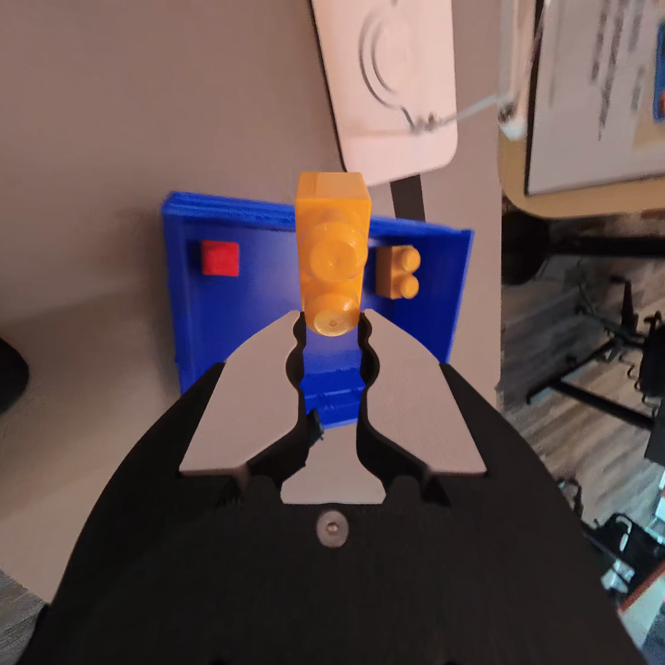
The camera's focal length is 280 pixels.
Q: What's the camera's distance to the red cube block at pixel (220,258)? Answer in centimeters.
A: 25 centimeters.
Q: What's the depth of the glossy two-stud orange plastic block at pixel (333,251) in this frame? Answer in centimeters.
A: 11 centimeters.
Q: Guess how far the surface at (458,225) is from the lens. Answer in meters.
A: 0.41 meters.
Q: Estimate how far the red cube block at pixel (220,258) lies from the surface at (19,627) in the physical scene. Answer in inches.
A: 72 inches.
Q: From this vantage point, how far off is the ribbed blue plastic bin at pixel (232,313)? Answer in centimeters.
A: 32 centimeters.
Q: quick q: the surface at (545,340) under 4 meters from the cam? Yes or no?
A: Yes.
